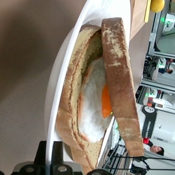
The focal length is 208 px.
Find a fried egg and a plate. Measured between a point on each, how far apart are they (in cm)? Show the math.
Fried egg: at (97, 105), depth ~ 18.6 cm
Plate: at (70, 46), depth ~ 13.0 cm
Difference across the image ~ 5.2 cm
Depth difference = 18.6 - 13.0 = 5.6 cm
Straight-line distance = sqrt(difference across the image**2 + depth difference**2) = sqrt(5.2**2 + 5.6**2) = 7.6 cm
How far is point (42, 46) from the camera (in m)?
0.260
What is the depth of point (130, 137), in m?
0.179
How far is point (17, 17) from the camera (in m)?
0.209
